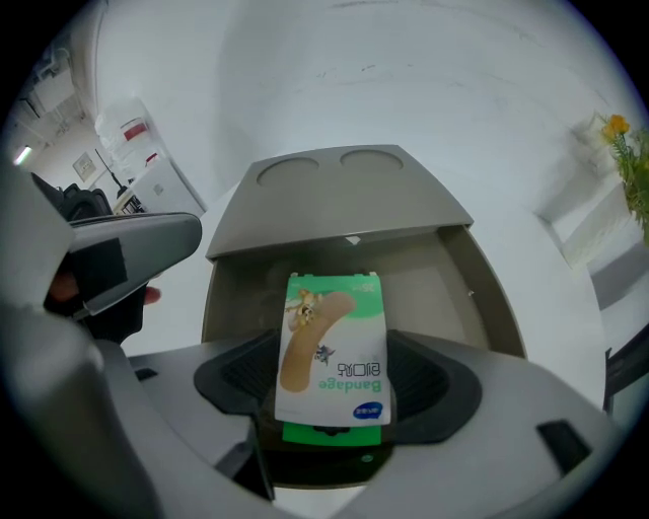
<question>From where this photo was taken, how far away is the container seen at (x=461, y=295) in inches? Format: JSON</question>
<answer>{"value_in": 4.1}</answer>
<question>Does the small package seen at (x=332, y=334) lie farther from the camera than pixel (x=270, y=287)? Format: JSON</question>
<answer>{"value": false}</answer>
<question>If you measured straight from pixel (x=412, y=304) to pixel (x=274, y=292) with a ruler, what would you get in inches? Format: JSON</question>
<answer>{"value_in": 4.3}</answer>
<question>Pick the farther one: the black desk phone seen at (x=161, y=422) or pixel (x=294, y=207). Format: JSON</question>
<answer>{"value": null}</answer>
